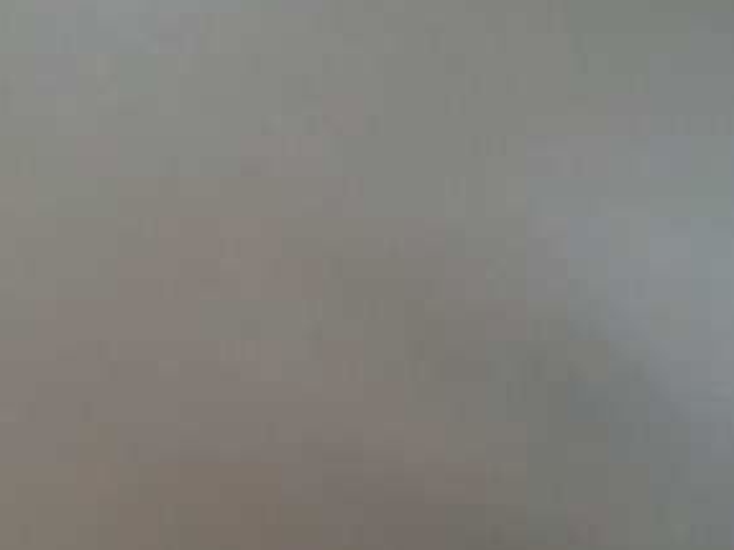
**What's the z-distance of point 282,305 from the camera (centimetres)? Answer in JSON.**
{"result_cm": 55.1}

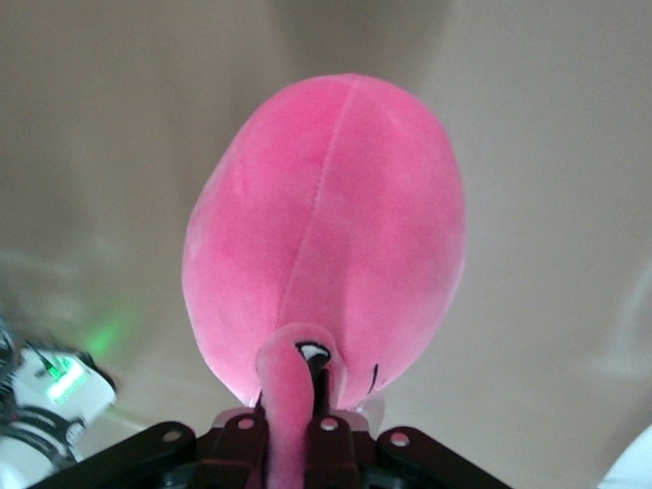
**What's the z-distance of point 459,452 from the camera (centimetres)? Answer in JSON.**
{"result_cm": 73.5}

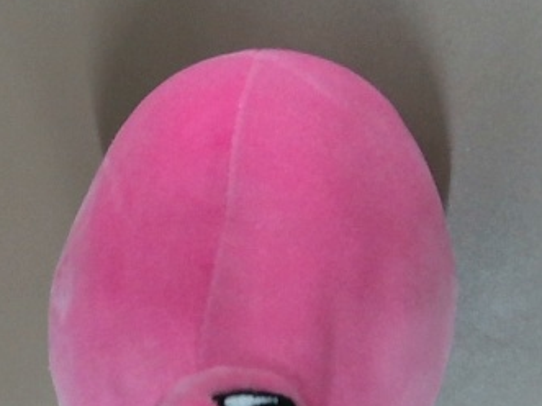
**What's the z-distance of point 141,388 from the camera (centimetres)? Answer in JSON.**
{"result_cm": 15.5}

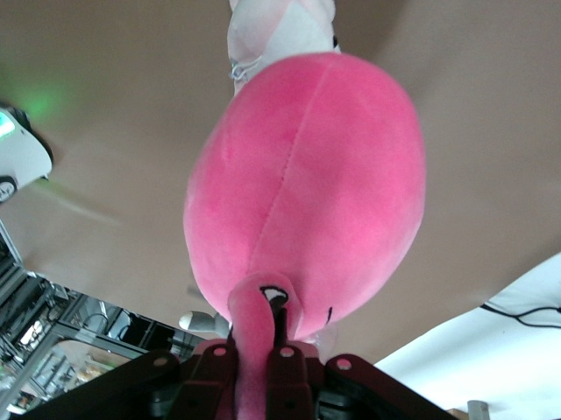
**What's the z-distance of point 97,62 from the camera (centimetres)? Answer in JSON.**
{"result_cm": 50.6}

